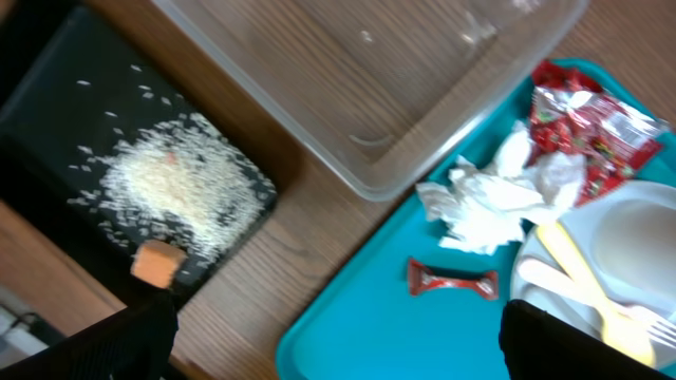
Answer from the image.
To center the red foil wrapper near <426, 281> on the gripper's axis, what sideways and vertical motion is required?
right 7.9 cm; down 13.6 cm

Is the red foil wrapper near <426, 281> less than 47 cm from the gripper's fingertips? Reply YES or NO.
YES

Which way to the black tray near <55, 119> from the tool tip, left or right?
left

